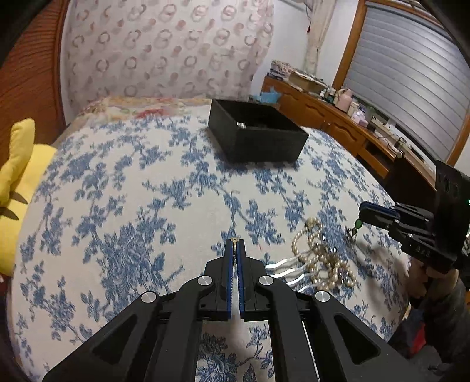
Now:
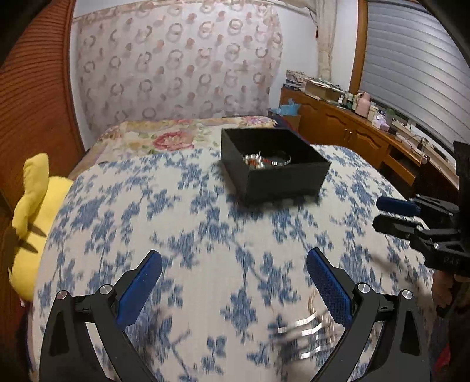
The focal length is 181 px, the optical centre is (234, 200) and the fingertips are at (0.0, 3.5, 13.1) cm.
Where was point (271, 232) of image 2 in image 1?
[255, 185]
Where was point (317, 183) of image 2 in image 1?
[295, 151]
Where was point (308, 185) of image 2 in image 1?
[287, 151]
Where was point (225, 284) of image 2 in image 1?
[215, 223]
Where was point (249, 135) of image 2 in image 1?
[236, 106]
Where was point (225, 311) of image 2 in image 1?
[216, 247]
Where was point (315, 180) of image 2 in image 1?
[294, 148]
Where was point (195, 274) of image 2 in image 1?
[186, 214]
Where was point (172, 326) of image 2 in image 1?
[165, 262]
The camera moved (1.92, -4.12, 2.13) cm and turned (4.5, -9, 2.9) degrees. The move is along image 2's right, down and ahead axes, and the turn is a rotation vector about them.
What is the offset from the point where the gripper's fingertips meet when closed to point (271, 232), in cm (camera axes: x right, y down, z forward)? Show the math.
Same point in image 1: (255, 185)
Lens distortion: small
Corrected for the turn = (255, 185) rotated by (-4.5, 9, -2.9) degrees = (284, 197)
Disparity in y = 197 − 232 = -35 px
Pixels from centre = 197 − 200 = -3 px
Depth = (focal length × move down − pixels from centre × move ahead) / disparity = (181 × (-4.12) − (-3) × 2.13) / (-35) = (-745.72 − (-6.39)) / (-35) = -739.33 / (-35) = 21.1 cm
Right of the camera = (x − centre x) × depth / focal length = (271 − 234) × 21.1 / 181 = 4.3 cm
Down from the camera = (y − centre y) × depth / focal length = (232 − 200) × 21.1 / 181 = 3.7 cm
From the fingertips = (right, down, depth) − fingertips = (4.3, 3.7, 21.1) − (0.0, 3.5, 13.1) = (4.3, 0.2, 8.0) cm
If I closed now, would that point be between the fingertips? no
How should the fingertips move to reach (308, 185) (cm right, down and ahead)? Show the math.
Same point in image 1: (287, 151)
Lens distortion: too large to triangulate
Depth by eye ≈ 24.3 cm
Right of the camera ≈ 10.4 cm
Down from the camera ≈ -2.1 cm
From the fingertips = (right, down, depth) − fingertips = (10.4, -2.1, 24.3) − (0.0, 3.5, 13.1) = (10.4, -5.6, 11.2) cm
If I closed now, would that point be between the fingertips? no
